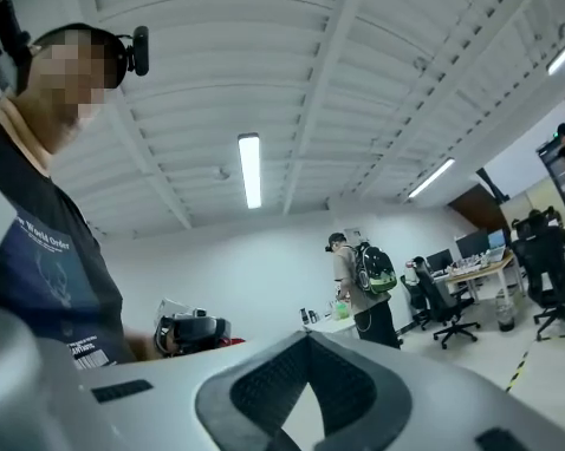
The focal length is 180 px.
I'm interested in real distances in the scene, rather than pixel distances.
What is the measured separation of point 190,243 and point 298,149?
233.5 centimetres

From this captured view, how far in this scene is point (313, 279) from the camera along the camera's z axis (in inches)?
114.09

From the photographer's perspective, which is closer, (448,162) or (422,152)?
(448,162)

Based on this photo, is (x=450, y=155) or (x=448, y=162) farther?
(x=450, y=155)

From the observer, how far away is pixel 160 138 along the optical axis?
1682 millimetres

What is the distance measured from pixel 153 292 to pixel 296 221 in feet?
9.199

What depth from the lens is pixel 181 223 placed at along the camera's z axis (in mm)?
3145

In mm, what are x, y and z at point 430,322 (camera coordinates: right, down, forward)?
(2678, 1734, 2279)

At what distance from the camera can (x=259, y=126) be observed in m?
1.890

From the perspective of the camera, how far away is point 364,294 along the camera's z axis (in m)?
1.447

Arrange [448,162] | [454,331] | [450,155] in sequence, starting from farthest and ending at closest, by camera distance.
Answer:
[450,155] > [448,162] > [454,331]

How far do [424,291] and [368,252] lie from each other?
4.118ft

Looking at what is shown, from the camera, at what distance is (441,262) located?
271.5 cm

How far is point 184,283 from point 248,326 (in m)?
1.245

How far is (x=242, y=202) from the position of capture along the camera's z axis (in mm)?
3165

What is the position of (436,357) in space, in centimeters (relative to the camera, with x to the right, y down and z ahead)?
(174.9, 149.2, 125.4)

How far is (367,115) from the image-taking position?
1883mm

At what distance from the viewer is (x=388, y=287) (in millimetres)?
1328

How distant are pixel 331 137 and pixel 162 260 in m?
3.252

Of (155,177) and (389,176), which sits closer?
(155,177)

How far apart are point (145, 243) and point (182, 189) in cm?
140.4

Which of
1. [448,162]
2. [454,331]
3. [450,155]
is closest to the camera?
[454,331]

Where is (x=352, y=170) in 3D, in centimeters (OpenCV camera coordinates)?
(118.7, -97.6, 290.9)
